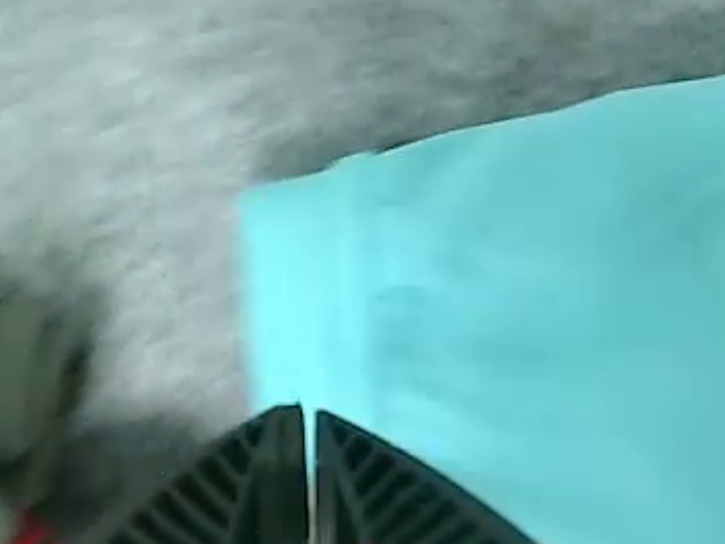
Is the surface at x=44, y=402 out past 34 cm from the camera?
no
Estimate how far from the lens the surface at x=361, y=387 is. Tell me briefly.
About 18.6 cm from the camera.
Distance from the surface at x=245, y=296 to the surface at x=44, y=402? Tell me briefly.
The distance is about 4.6 cm.
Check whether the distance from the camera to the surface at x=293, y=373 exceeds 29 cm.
no
